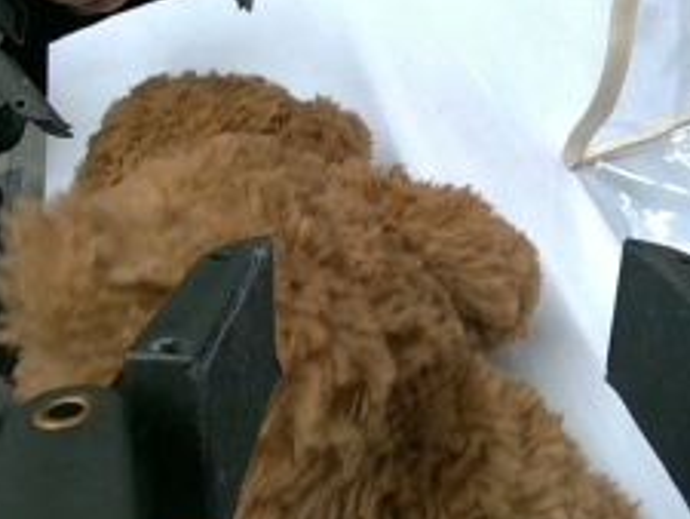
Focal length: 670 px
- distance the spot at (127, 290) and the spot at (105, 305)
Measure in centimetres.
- 0.6 cm
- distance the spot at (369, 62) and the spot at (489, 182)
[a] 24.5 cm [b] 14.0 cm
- [b]
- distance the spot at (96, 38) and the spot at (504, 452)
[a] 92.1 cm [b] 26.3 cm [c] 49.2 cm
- [c]
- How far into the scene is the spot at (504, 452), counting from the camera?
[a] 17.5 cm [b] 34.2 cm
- [a]
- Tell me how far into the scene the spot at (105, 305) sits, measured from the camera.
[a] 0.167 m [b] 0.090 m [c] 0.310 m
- [a]
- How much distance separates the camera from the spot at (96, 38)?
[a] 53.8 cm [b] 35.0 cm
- [a]
